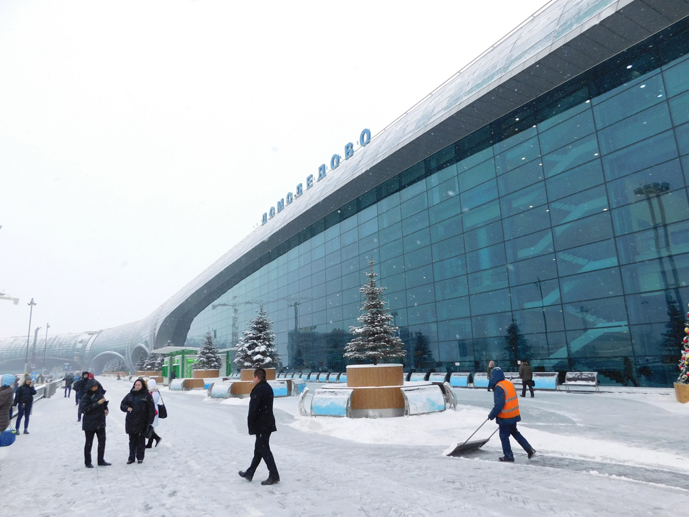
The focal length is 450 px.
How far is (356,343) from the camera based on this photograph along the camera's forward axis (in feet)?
56.5

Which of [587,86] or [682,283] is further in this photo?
[587,86]

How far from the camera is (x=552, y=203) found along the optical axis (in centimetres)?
2125

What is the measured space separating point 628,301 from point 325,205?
78.1ft

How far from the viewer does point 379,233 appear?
32.6 meters

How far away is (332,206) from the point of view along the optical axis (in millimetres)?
37281

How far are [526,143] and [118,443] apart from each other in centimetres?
2196

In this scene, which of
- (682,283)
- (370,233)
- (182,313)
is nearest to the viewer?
(682,283)

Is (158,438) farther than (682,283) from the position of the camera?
No

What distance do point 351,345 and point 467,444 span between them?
1001cm

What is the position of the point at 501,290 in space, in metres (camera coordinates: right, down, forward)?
(8.19, 1.68, 23.17)

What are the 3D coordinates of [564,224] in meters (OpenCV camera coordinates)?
(10.21, -1.58, 20.61)

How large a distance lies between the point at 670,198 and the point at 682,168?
1.14m

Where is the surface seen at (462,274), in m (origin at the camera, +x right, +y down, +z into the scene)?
(6.78, 0.90, 25.52)

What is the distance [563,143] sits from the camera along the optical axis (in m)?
21.2

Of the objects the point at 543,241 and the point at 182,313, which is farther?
the point at 182,313

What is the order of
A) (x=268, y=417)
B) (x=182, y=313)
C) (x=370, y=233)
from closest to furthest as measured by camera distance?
(x=268, y=417) → (x=370, y=233) → (x=182, y=313)

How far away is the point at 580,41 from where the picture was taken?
1858cm

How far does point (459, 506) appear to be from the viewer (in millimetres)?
4816

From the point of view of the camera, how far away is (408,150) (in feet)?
92.1

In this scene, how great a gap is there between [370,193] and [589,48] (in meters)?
17.8

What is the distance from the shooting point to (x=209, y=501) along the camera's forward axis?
5246 mm

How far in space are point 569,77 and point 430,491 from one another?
2157 centimetres
